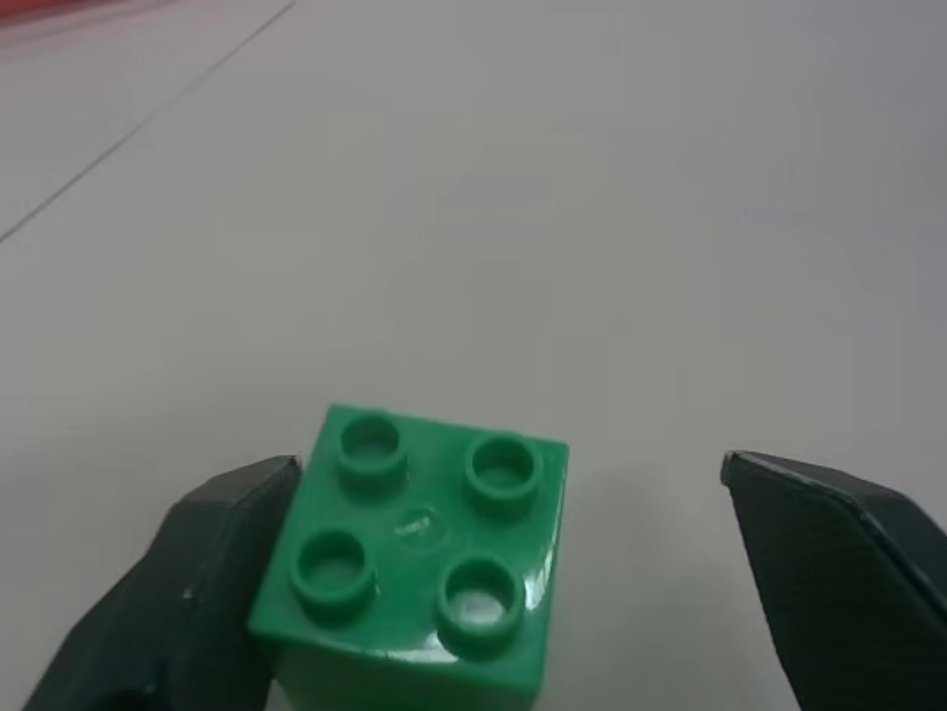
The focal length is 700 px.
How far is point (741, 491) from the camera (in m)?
0.088
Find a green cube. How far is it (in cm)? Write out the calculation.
Pixel: (422, 572)
Opposite edges: (284, 529), (546, 631)
Apparent span = √((546 - 284)² + (631 - 529)²) = 281 px
Real span ≈ 3.2 cm
Depth = focal length × real span / apparent span = 700 × 3.2 / 281 = 8.0 cm
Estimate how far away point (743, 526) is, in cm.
8.7
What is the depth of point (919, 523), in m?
0.067
